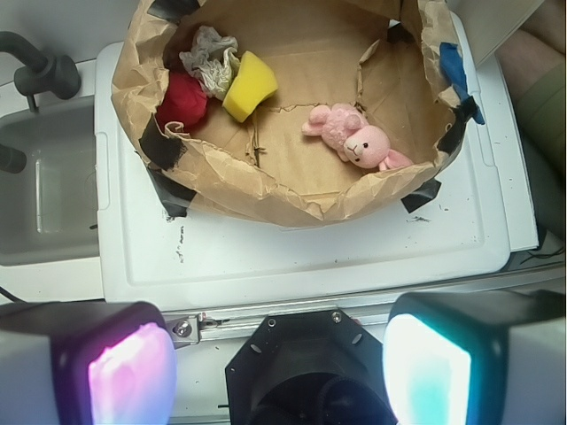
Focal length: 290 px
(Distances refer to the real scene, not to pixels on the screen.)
From point (243, 326) to point (358, 65) it is 0.297 metres.
From where the picture was taken, point (407, 210) is about 0.304 metres away.
The camera depth at point (379, 46) is 0.292 metres.
The z-distance from the camera to point (243, 326) is 0.301 metres.
